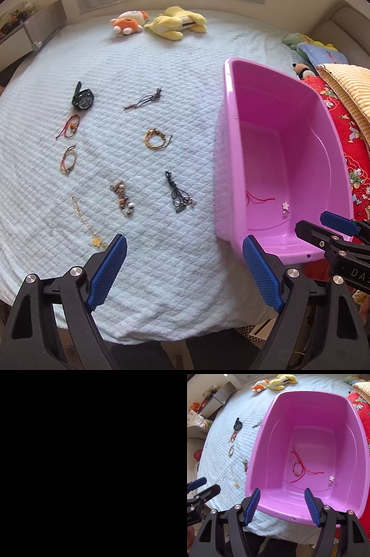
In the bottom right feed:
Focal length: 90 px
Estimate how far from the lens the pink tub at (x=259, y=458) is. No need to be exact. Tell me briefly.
The pink tub at (x=259, y=458) sits about 20 cm away.
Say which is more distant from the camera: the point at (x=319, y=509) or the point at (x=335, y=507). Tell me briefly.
The point at (x=335, y=507) is the more distant one.
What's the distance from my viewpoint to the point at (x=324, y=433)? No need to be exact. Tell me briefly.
That's 33 cm.
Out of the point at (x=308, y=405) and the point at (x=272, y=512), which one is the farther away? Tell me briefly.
Looks like the point at (x=308, y=405).
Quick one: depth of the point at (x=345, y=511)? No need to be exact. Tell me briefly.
Close to 13 cm.
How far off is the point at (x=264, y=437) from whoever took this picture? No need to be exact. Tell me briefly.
Estimated at 20 cm.
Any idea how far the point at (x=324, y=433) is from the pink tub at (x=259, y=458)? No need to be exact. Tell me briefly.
It comes to 30 cm.
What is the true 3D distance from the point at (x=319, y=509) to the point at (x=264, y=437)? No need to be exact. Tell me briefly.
Best guess: 19 cm.
